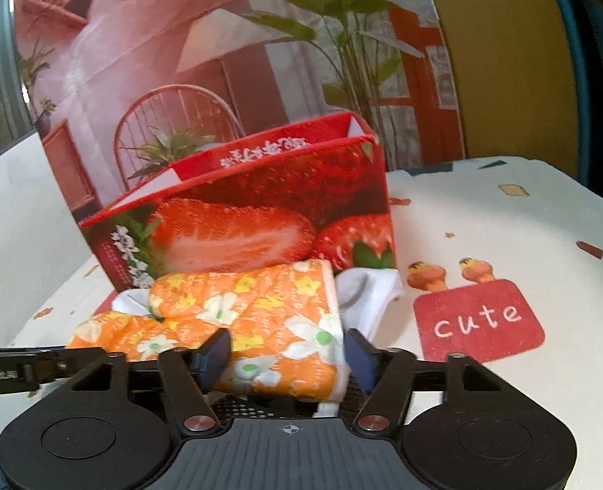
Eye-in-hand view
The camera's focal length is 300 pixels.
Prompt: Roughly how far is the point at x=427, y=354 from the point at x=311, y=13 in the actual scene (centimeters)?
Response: Roughly 66.5 centimeters in a straight line.

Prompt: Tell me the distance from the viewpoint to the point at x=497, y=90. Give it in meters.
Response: It's roughly 0.465 meters from the lens.

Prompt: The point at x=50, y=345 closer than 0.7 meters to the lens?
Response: Yep.

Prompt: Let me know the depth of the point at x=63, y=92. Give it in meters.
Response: 0.618 meters.

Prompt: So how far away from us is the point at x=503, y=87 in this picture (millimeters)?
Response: Around 451 millimeters.

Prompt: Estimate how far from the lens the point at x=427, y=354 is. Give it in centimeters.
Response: Maybe 17.7 centimeters.

